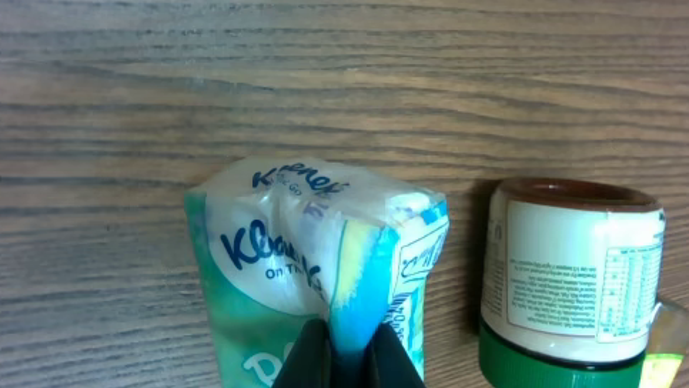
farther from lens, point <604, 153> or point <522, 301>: Point <604, 153>.
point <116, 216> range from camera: 15.8 cm.
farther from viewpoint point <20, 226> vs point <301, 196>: Point <20, 226>.
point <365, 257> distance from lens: 8.5 cm.
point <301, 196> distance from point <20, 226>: 10.3 cm.
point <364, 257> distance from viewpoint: 8.5 cm.
